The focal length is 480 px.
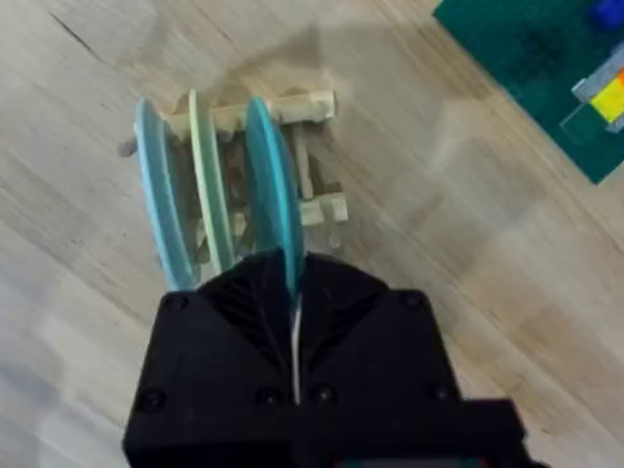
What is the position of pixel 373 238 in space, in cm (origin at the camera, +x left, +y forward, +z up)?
(-4.3, 33.9, -0.3)

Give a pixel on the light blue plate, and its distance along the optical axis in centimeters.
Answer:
[156,195], 20.6 centimeters

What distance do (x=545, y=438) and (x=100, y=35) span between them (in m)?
0.454

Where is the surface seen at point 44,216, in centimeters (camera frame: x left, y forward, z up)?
(18.6, 32.3, 1.2)

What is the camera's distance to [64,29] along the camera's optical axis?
0.283 m

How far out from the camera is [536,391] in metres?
0.390

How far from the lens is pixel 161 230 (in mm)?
209

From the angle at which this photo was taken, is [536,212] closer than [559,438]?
Yes

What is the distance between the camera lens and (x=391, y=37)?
0.293 metres

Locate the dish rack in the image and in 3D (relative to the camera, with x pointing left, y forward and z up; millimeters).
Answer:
(308, 109), at (2, 291, 76)

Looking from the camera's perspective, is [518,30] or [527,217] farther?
[527,217]

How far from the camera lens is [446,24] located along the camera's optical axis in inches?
11.43

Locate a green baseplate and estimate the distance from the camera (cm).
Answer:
(544,65), 30.0 cm

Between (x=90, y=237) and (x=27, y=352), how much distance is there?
0.375 feet

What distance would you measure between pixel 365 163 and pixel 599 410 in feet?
0.939

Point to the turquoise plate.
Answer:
(271, 189)

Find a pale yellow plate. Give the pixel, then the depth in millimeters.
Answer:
[204, 183], 210 millimeters

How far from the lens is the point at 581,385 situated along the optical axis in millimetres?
390

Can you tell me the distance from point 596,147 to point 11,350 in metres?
0.446

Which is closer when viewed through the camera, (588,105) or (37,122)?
(588,105)

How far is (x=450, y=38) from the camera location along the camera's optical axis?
0.295m

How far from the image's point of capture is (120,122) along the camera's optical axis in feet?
0.996
